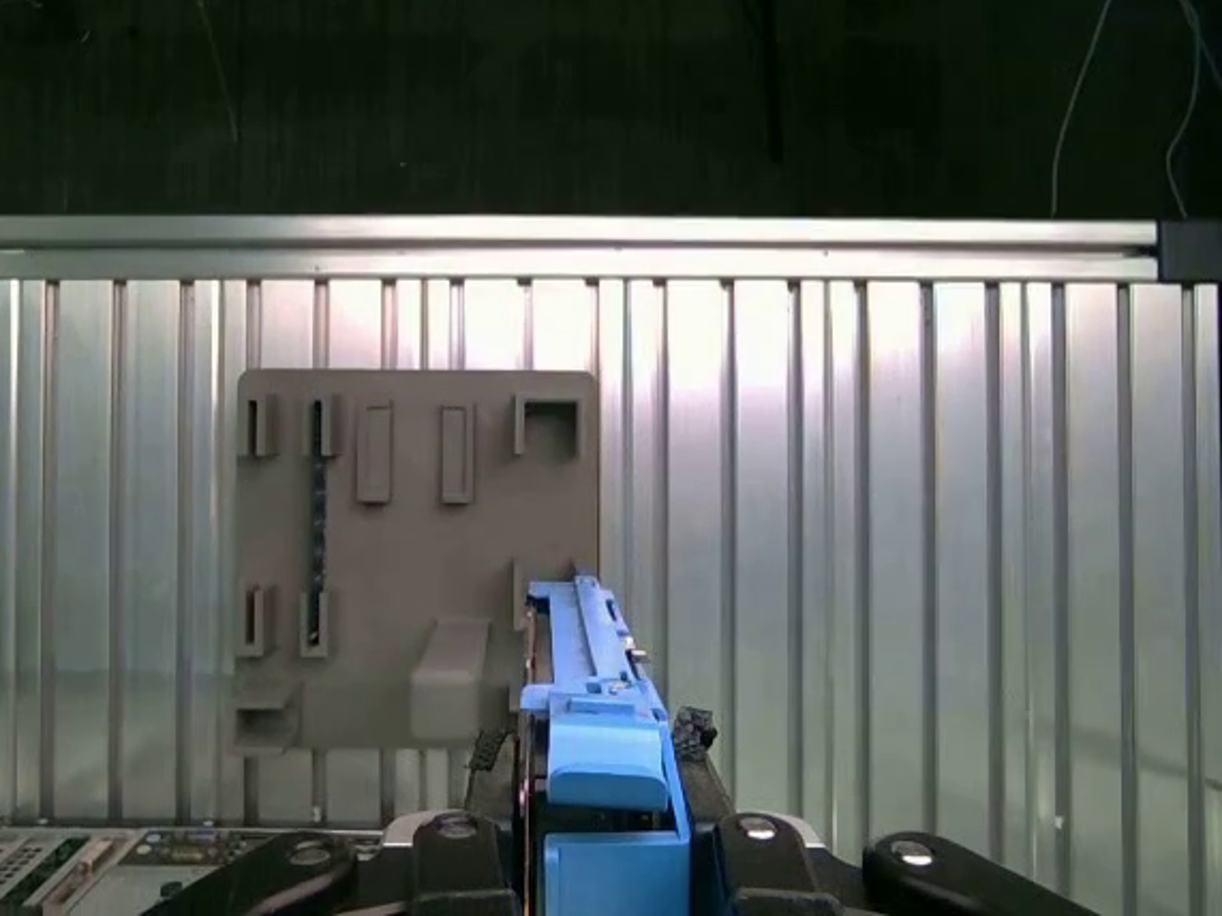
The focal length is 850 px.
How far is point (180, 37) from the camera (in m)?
1.293
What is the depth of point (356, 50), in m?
1.299
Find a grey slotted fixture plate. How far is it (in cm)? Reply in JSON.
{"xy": [405, 499], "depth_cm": 48.3}
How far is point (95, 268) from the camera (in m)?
0.491
